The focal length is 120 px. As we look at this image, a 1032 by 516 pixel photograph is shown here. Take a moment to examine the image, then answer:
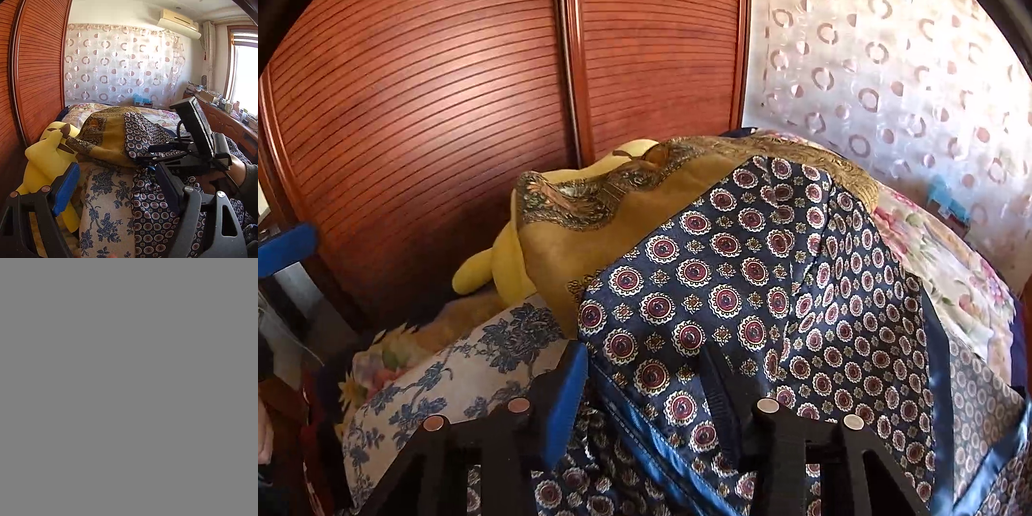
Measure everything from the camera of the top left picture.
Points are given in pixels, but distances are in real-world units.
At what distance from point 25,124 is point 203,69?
2.742 metres

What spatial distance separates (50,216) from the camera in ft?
0.137

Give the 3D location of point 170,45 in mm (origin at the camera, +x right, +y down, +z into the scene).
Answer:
(765, -1480, 1727)

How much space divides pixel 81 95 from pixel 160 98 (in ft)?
4.602

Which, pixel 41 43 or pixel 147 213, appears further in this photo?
pixel 41 43

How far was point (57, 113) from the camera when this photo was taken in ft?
3.254

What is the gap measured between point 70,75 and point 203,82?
2.444 metres

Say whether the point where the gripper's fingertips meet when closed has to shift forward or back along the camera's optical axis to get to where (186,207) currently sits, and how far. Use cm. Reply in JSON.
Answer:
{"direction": "back", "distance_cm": 7.4}

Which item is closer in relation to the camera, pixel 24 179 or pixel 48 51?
pixel 24 179

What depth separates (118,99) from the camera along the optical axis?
2.091 meters

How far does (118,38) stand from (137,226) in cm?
221.1

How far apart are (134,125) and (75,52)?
2.013 m

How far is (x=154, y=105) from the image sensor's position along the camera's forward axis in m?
2.187

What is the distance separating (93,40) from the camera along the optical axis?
5.166 ft

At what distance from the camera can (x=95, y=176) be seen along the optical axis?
0.810 ft

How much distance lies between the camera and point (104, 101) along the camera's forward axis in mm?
2074

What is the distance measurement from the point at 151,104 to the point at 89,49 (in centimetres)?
139.5

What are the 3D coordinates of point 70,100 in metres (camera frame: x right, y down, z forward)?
(-1.028, -0.519, 1.992)

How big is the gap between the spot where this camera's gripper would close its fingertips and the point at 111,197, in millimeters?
124

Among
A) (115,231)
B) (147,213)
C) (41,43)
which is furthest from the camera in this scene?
(41,43)

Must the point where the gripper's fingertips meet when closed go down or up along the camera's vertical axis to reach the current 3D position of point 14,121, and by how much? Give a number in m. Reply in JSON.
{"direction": "up", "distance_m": 0.088}

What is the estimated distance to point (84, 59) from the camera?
5.602 ft

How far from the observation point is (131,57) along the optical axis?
1.799m

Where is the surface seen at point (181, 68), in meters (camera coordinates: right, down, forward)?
(0.980, -1.104, 1.934)

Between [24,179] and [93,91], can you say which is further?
[93,91]

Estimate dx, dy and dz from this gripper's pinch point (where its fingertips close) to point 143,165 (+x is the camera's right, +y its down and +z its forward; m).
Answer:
(0.045, 0.037, 0.123)

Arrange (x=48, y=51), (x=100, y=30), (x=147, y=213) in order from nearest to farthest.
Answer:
(x=147, y=213) < (x=48, y=51) < (x=100, y=30)
